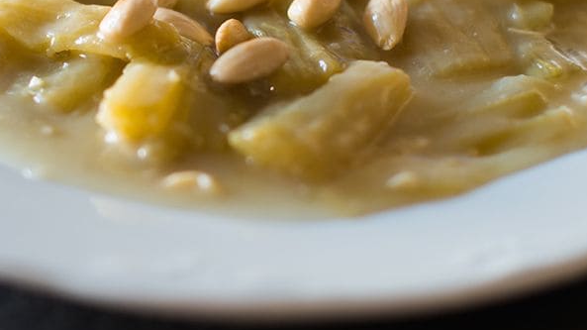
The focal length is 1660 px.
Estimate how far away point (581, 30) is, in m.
0.468
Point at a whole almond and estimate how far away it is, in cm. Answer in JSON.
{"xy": [249, 60], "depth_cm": 42.6}
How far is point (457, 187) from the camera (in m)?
0.400
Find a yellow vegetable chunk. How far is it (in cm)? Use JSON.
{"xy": [69, 29], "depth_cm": 44.0}
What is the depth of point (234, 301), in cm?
35.9
